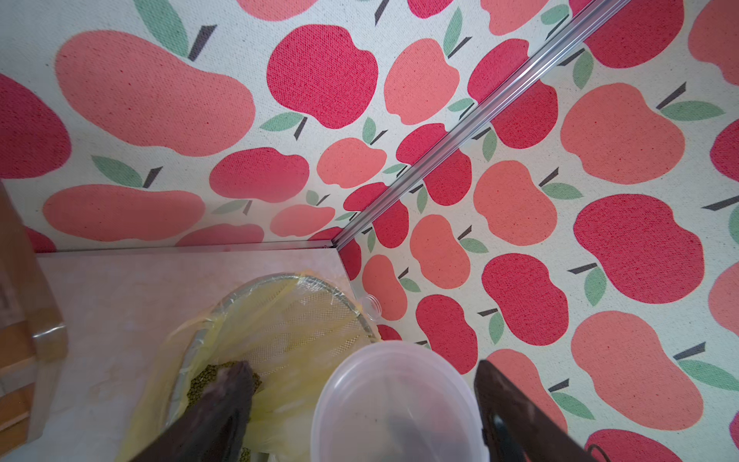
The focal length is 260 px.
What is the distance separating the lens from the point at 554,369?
0.526 meters

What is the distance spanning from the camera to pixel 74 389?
319 millimetres

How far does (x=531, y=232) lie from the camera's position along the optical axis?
0.559 meters

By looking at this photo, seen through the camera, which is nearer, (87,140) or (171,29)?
(171,29)

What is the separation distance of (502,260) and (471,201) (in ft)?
0.481

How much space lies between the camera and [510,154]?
590 mm

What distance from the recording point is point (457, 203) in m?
0.657

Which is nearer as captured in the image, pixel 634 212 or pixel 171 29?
pixel 171 29

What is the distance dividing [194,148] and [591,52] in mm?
741

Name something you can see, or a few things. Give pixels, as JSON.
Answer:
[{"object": "small clear cap", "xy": [371, 305]}]

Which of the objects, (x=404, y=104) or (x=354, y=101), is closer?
(x=354, y=101)

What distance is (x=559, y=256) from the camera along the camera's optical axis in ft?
1.728

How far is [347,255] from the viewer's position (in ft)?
2.857

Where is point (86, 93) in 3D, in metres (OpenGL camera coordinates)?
(-0.281, 0.126, -0.260)

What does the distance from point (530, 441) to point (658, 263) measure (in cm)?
59.8

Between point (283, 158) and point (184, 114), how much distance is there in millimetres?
164

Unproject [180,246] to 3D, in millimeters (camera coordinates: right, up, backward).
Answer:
(-369, -39, -518)

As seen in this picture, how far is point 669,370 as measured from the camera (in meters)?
0.432
